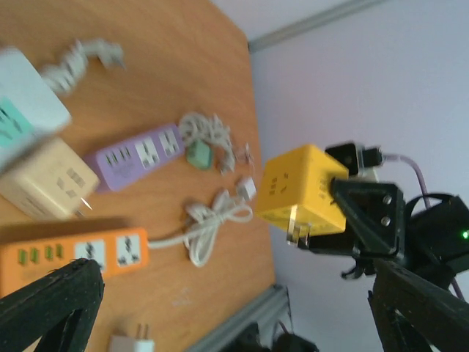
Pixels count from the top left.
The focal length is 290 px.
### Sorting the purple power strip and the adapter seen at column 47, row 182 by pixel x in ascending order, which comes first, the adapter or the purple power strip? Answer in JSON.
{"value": "the adapter"}

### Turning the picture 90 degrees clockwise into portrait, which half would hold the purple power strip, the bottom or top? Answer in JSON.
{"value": "top"}

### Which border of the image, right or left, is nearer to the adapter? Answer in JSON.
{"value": "left"}

